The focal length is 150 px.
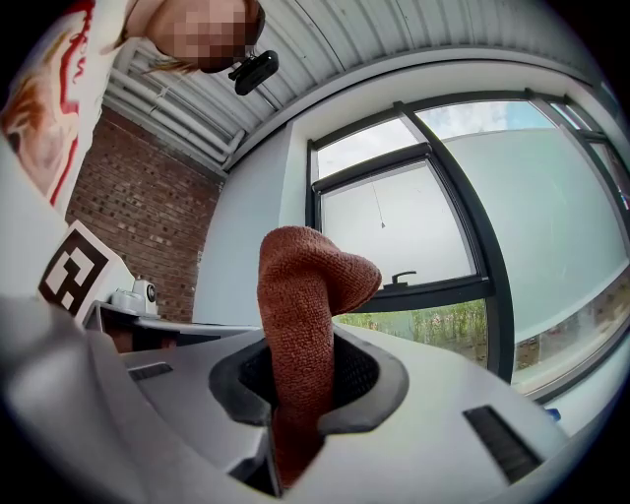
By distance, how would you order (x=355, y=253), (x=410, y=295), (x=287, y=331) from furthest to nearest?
1. (x=355, y=253)
2. (x=410, y=295)
3. (x=287, y=331)

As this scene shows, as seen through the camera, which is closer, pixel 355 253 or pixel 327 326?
pixel 327 326

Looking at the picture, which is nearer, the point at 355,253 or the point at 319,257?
the point at 319,257

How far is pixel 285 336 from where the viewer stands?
6.1cm

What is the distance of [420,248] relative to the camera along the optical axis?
2.154 ft

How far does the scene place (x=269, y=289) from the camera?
6.9 centimetres

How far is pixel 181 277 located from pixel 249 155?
1.521 metres

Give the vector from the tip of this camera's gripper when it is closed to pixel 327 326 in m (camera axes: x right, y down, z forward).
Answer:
(0.014, -0.012, -0.033)

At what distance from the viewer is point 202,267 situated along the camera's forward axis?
1215 millimetres

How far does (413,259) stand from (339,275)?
754 mm

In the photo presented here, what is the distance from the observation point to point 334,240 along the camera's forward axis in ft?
3.104

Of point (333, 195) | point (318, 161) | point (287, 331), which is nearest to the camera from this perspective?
point (287, 331)

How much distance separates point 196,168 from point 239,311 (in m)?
1.745

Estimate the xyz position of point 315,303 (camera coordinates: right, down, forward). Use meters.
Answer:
(0.001, 0.027, 0.071)

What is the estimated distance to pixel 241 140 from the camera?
1.525 metres

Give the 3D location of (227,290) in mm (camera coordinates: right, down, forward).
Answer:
(-533, 264, 825)

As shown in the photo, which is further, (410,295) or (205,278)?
(205,278)

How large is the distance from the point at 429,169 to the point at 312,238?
108.1 centimetres

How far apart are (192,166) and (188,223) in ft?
2.353

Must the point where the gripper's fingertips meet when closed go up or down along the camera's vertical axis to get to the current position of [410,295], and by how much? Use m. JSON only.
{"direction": "down", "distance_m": 0.158}

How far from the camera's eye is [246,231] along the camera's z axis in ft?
2.965

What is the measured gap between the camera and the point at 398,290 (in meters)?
0.612

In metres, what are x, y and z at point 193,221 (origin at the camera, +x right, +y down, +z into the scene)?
(-1.261, -0.272, 1.292)

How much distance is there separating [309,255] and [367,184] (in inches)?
41.05

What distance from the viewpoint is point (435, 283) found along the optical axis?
0.539 meters

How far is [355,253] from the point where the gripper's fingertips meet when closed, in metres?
0.775

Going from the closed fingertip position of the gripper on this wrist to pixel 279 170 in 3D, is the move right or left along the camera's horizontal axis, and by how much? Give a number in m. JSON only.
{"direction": "left", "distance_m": 0.234}
